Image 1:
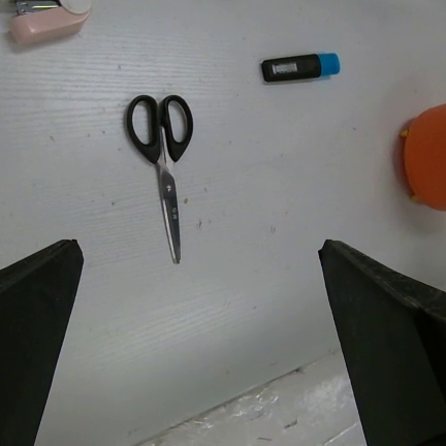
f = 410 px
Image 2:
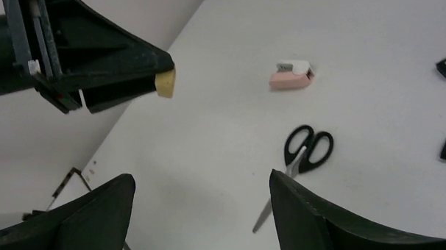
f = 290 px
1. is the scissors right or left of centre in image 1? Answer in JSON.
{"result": "left"}
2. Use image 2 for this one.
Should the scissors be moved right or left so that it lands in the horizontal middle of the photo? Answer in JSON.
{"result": "left"}
